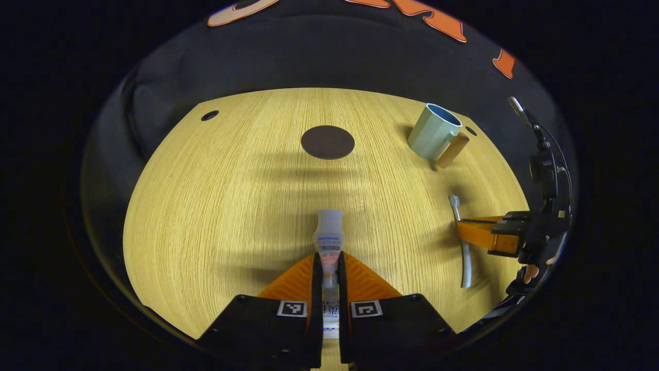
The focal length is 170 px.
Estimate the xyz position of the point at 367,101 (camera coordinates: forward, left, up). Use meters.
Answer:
(0.322, -0.087, 0.230)

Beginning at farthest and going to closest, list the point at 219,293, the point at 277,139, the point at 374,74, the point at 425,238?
the point at 374,74, the point at 277,139, the point at 425,238, the point at 219,293

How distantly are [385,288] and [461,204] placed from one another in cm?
21.0

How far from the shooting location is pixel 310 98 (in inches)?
12.23

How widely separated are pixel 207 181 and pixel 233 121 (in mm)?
155

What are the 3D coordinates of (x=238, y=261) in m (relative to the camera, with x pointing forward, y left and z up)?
(0.137, 0.095, -0.085)

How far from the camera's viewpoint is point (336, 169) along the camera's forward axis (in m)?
0.208

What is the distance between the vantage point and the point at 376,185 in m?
0.199

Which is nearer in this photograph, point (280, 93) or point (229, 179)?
point (229, 179)

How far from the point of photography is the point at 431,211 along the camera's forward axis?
0.607ft

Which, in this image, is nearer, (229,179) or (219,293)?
(219,293)

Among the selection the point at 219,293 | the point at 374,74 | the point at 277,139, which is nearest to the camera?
the point at 219,293

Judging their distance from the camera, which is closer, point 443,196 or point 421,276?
point 421,276

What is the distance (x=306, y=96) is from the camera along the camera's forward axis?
0.318 meters

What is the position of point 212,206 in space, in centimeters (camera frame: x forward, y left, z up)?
(16.6, 14.5, -2.5)

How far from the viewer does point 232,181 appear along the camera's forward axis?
187 mm

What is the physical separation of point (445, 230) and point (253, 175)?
263 millimetres

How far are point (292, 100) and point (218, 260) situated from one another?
356 mm

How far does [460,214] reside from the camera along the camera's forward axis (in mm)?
188

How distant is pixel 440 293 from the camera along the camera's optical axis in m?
0.127

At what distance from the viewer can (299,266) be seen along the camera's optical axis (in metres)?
0.110

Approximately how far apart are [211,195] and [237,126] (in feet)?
0.525

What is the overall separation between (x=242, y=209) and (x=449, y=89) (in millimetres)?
626
